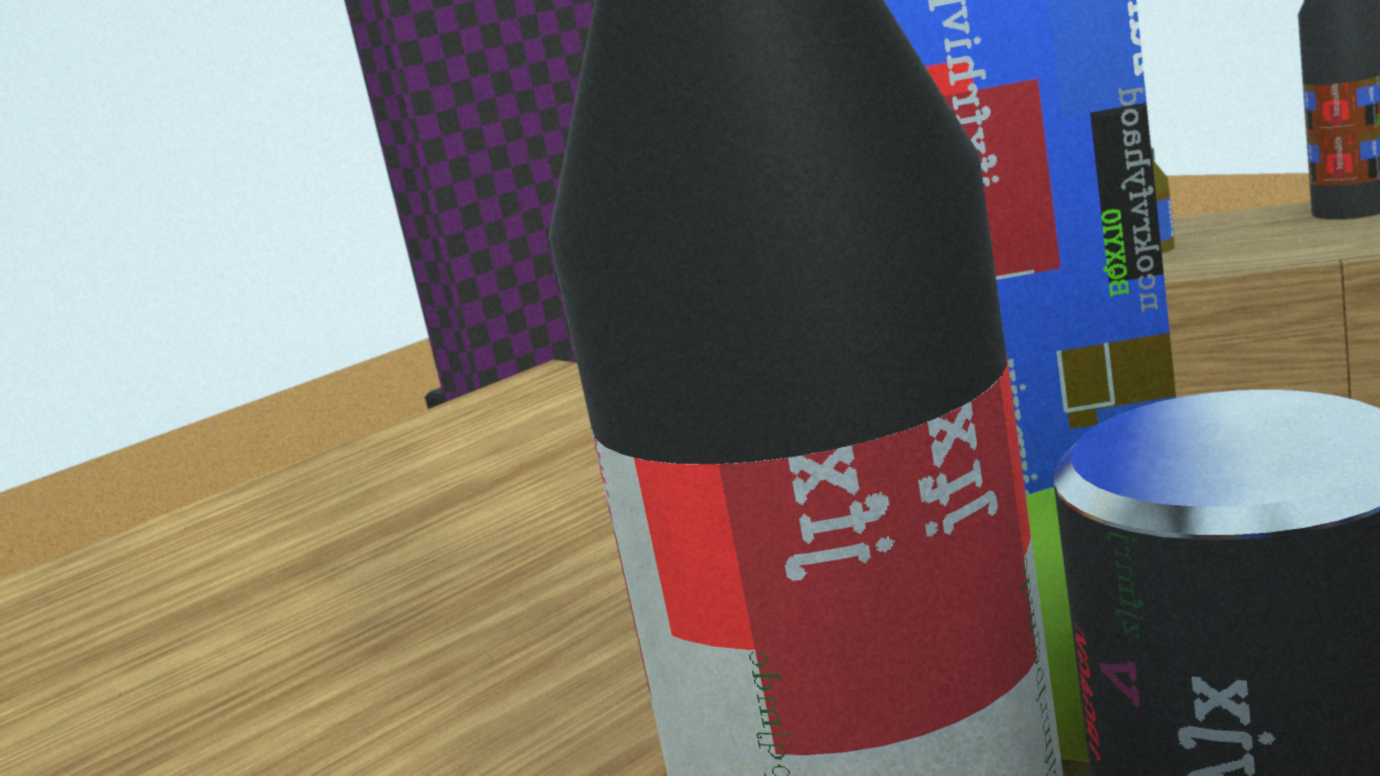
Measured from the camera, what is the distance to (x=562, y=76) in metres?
1.36

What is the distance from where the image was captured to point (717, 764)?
25.5 cm

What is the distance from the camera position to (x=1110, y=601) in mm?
295

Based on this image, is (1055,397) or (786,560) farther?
(1055,397)

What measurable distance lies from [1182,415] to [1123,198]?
0.322 ft

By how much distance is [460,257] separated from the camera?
1307mm

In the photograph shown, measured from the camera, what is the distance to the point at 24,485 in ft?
14.11

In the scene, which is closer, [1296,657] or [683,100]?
[683,100]

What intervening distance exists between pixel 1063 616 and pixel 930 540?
5.56 inches

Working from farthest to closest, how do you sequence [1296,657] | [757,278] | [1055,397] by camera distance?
1. [1055,397]
2. [1296,657]
3. [757,278]

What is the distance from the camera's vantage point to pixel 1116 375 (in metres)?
0.42

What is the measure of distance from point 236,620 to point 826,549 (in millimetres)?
438

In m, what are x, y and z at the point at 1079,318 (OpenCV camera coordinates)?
(0.111, -0.020, 0.413)

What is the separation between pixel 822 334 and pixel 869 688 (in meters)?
0.06

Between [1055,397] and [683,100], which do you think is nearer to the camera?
[683,100]

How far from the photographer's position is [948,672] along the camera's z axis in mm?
243

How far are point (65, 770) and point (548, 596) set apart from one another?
18.2cm

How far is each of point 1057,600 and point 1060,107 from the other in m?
0.13

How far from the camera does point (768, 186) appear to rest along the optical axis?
219 mm

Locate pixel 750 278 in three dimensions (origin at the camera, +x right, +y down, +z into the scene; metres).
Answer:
(0.009, -0.017, 0.220)

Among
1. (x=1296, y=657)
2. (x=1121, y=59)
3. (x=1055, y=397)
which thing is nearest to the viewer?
(x=1296, y=657)

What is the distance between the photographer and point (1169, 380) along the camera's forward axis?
41.7 centimetres

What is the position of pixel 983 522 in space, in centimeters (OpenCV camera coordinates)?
(4.9, 2.2, 24.3)
